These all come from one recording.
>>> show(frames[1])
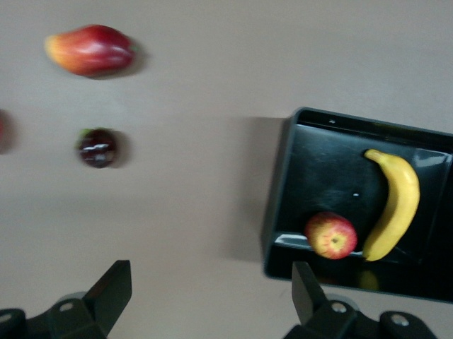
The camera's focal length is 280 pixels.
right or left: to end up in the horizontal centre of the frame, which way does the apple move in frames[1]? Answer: left
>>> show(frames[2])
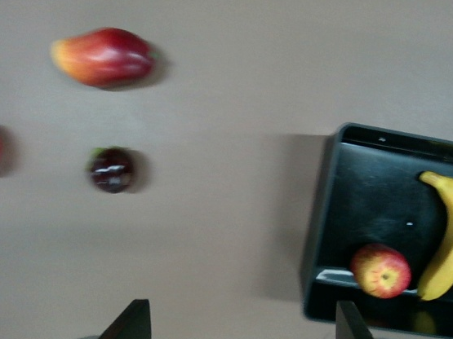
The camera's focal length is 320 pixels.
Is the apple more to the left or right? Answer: right
